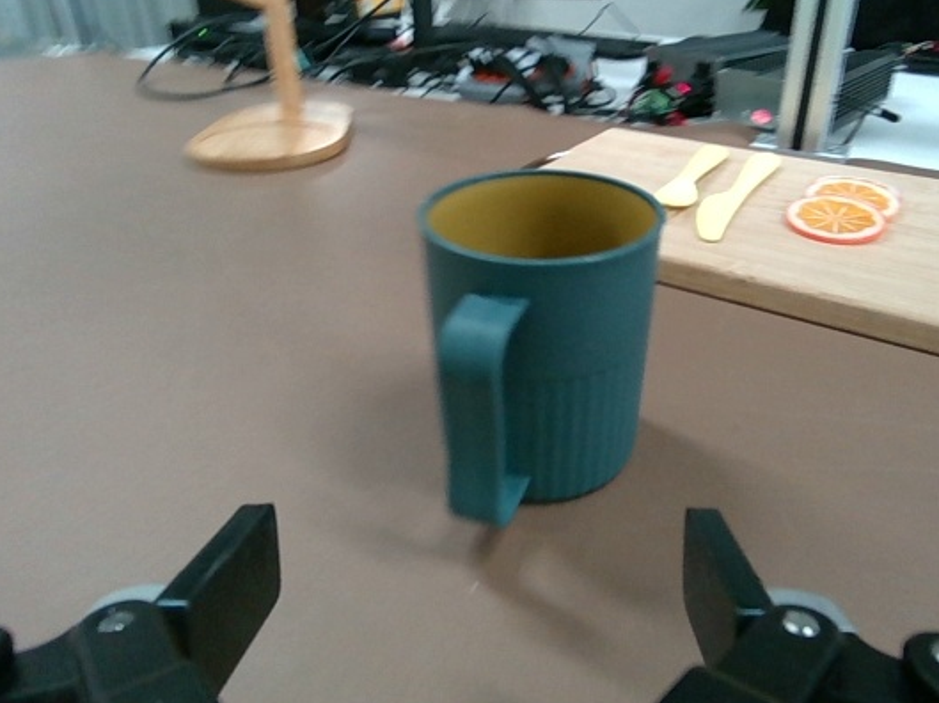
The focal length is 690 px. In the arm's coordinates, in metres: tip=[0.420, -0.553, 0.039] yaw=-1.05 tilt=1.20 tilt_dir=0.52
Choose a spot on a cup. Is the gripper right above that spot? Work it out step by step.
Cup: at (544, 332)
Going straight down, the gripper lands at: (486, 671)
Offset right in the image ≈ 0.017 m
Offset up in the image ≈ 0.056 m
Image right, in the arm's axes = (cos(yaw), sin(yaw)) = (cos(-1.05), sin(-1.05)) = (0.498, -0.867)
Image up, in the arm's axes = (-sin(yaw), cos(yaw)) = (0.867, 0.498)
Move = offset right × image right + offset up × image up = 0.017 × (0.498, -0.867) + 0.056 × (0.867, 0.498) = (0.057, 0.013) m
Goal = tip + move = (0.420, -0.553) + (0.057, 0.013) = (0.477, -0.540) m
Length of the move = √(0.057² + 0.013²) = 0.058 m
Lined up (within 0.02 m)? 0.058 ≥ 0.02, so no
